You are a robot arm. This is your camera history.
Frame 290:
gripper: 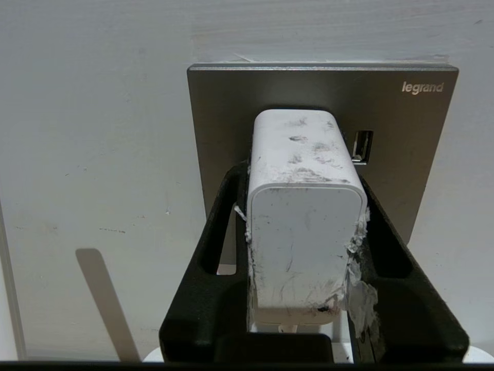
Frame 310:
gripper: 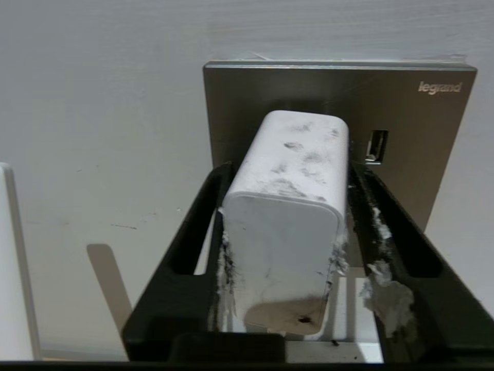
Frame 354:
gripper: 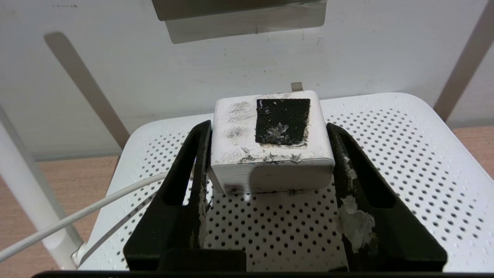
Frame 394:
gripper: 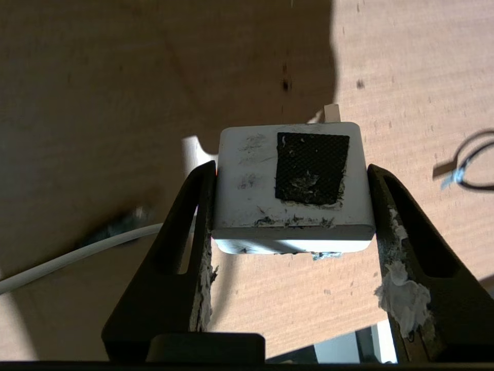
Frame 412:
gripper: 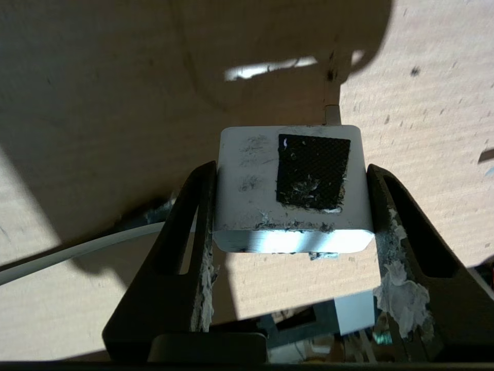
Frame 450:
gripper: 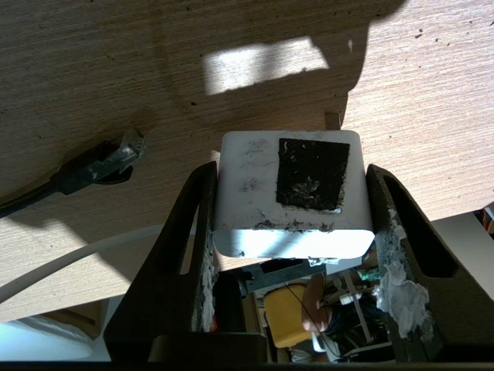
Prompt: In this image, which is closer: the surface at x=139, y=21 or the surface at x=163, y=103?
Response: The surface at x=139, y=21

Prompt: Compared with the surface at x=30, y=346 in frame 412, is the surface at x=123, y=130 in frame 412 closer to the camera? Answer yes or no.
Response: Yes

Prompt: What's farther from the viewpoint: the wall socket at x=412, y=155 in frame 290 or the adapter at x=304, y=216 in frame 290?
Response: The wall socket

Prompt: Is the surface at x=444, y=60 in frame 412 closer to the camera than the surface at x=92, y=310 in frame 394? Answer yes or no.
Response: Yes

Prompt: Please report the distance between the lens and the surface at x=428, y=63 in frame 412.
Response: Roughly 17.1 cm

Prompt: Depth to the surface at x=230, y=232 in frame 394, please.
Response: Roughly 11.0 cm

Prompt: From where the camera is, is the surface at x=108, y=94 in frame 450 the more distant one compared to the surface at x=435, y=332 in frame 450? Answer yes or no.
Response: Yes

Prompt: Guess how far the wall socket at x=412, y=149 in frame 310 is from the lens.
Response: Roughly 12.0 cm

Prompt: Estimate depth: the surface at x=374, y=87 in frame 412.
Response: Roughly 17.5 cm

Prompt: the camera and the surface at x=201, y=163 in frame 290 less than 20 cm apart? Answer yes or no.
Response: Yes

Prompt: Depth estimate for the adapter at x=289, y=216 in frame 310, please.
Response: Roughly 8.8 cm

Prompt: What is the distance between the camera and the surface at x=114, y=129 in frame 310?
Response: Roughly 13.7 cm

